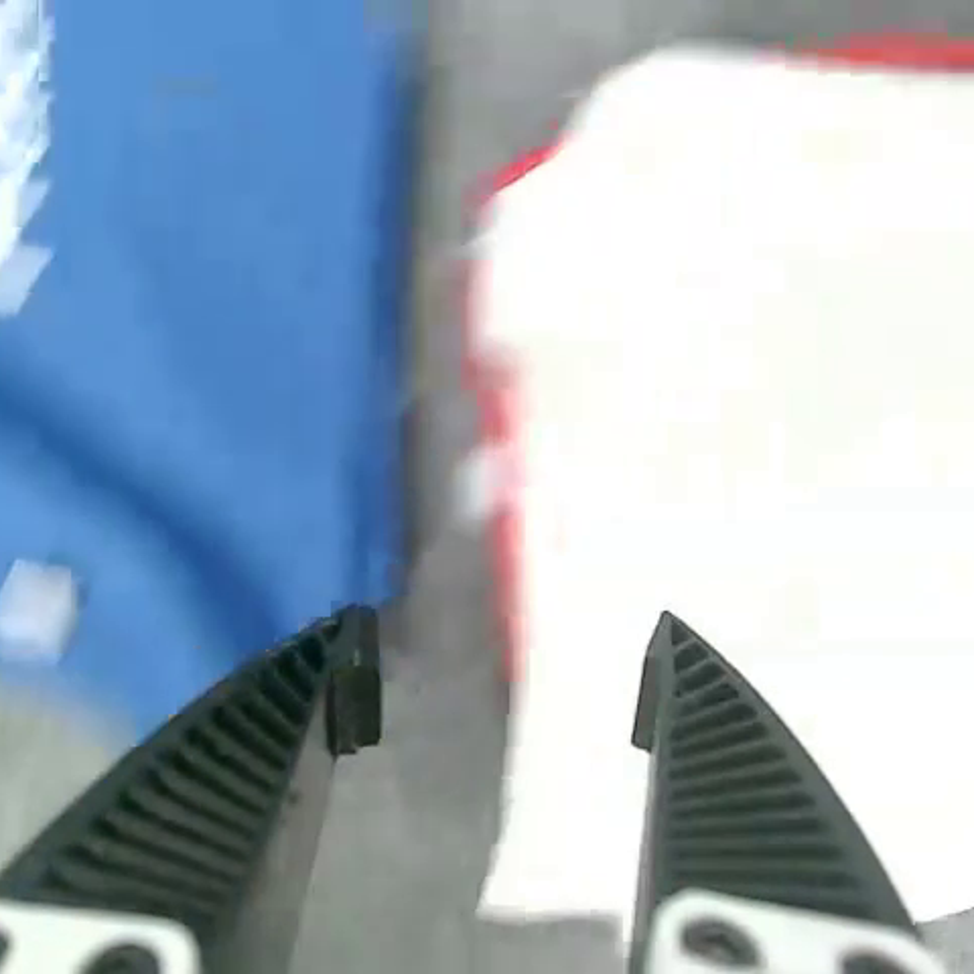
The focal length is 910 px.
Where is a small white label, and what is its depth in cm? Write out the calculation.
Location: (33, 609)
Endpoints: (25, 661), (39, 563)
Size in the image = sqrt((39 - 25)^2 + (661 - 563)^2) = 99 px
Real size: about 2.6 cm
Depth = focal length * real size / size in the image = 910 * 2.6 / 99 = 23.9 cm
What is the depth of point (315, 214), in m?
0.214
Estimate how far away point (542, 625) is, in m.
0.191
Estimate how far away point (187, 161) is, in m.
0.210
